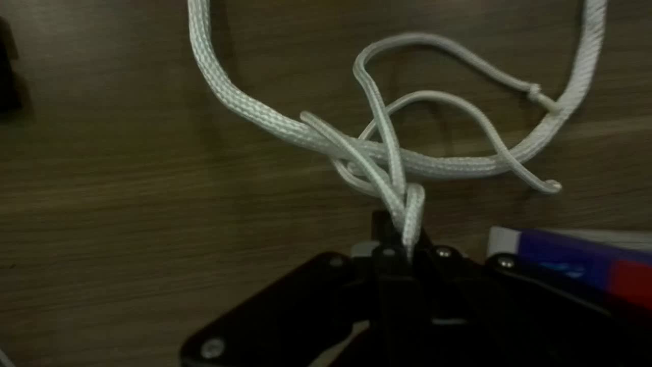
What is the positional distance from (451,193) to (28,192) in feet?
1.00

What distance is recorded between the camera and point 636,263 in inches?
6.47

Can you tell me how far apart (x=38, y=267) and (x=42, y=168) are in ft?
0.23

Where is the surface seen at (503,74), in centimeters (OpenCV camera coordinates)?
(13.5, -8.6, 28.7)

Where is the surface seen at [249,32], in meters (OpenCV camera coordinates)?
(-0.056, -0.110, 0.268)

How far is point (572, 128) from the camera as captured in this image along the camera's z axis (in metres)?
0.30

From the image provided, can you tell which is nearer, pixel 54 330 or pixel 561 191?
pixel 54 330

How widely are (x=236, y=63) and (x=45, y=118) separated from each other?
0.14m

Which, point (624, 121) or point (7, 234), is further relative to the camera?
point (624, 121)

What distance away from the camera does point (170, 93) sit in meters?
0.27

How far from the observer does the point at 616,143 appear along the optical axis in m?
0.31

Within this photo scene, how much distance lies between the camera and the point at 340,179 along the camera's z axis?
283 millimetres

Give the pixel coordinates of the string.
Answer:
[270,122]

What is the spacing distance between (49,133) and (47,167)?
24 millimetres

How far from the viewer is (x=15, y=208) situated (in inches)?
10.20

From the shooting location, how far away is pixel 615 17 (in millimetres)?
299

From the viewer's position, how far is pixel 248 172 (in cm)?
27.5
